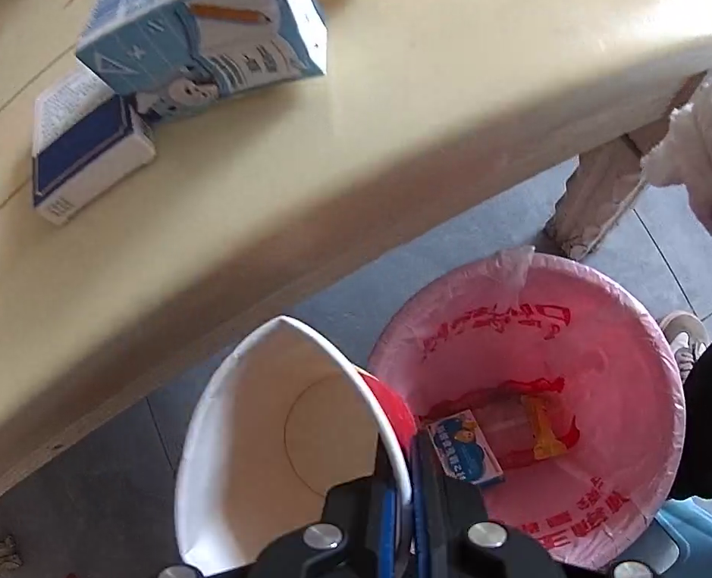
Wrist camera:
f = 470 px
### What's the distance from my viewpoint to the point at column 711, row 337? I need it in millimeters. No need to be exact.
532 mm

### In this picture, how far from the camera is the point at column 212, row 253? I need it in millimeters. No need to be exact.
172 mm

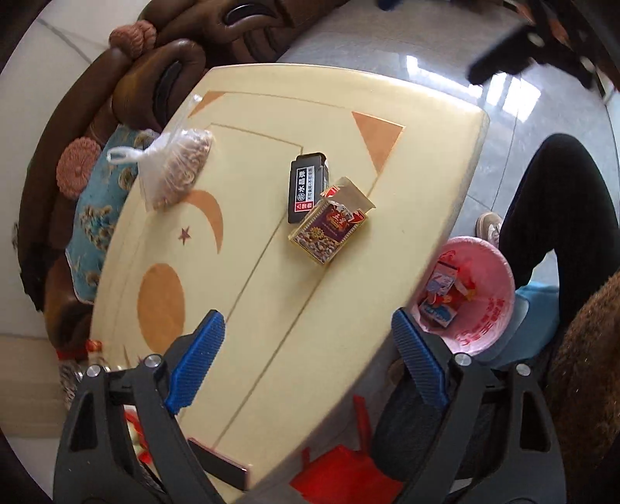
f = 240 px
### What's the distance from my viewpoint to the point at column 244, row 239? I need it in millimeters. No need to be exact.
379 mm

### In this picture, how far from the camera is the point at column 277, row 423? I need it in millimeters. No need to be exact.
303 mm

